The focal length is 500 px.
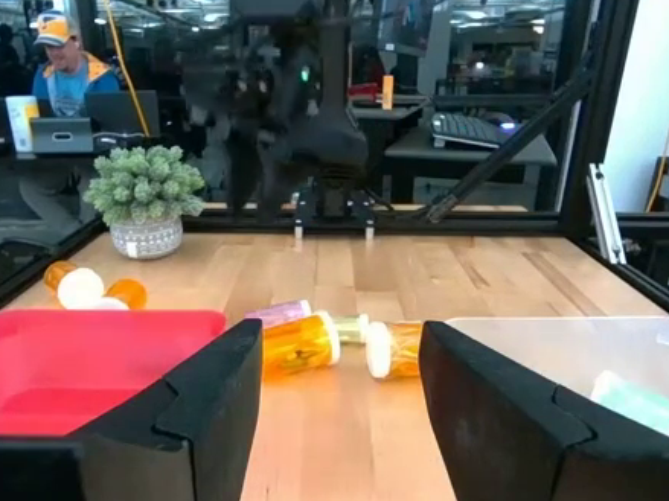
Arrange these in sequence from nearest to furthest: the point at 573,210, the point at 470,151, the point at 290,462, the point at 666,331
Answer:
the point at 290,462, the point at 666,331, the point at 573,210, the point at 470,151

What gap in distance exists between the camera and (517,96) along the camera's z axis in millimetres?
3566

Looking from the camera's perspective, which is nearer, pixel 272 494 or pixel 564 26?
pixel 272 494

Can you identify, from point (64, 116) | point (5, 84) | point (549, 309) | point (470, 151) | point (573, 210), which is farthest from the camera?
point (5, 84)

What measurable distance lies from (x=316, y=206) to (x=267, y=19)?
44.5cm

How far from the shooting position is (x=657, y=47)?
303.3cm

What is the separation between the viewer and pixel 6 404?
0.35 metres

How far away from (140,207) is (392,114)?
701 millimetres

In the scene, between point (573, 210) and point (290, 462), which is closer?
point (290, 462)

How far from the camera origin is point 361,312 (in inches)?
20.54

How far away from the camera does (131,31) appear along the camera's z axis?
317.5 centimetres

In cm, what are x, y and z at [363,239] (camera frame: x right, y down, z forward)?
(4.2, -1.6, 75.1)

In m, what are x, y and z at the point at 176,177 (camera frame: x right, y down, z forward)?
(-0.204, -0.094, 0.621)

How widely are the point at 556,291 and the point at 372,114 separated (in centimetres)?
64.8

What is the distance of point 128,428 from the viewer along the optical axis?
2.33 inches

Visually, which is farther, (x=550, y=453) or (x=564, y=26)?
(x=564, y=26)

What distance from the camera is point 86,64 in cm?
215.2

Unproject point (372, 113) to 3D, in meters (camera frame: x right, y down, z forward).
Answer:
(0.083, -0.308, 1.123)

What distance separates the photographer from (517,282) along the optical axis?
610 mm

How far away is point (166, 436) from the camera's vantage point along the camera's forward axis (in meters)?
0.06

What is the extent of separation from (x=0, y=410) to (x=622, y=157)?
365.8 centimetres

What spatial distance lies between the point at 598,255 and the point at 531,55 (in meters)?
3.28

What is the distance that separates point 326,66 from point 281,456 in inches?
11.73
